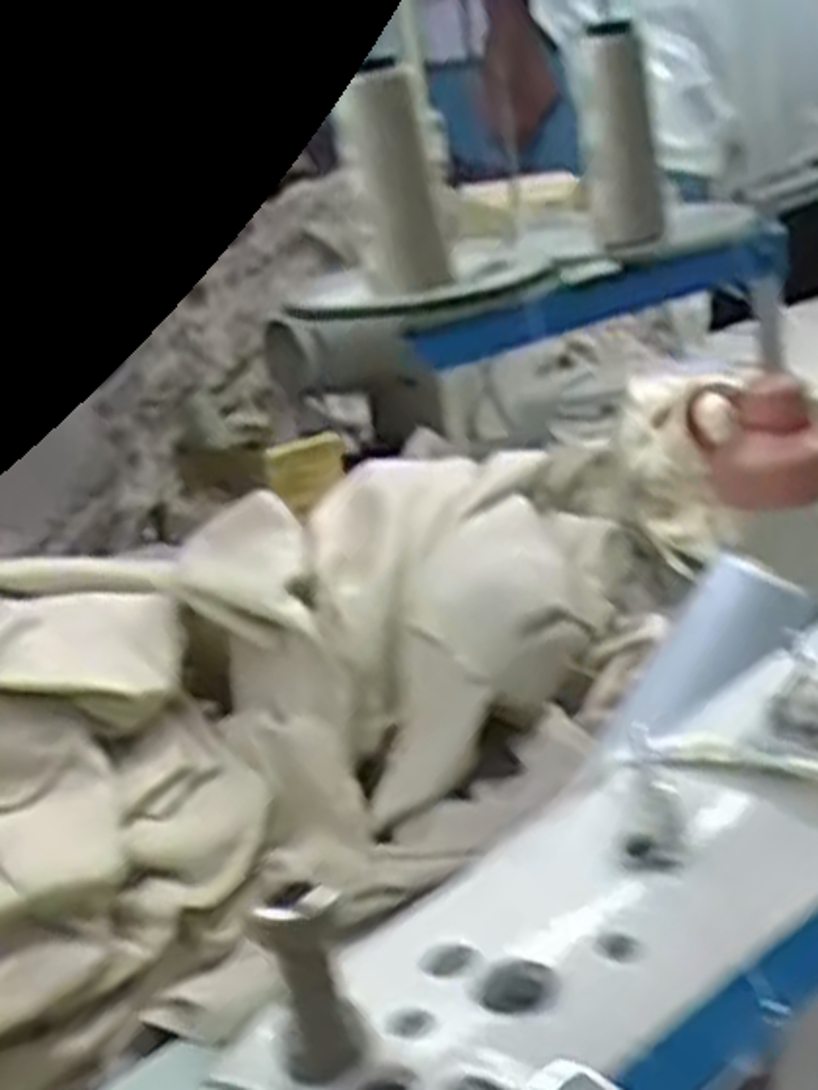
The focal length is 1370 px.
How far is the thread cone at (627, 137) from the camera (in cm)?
69.3
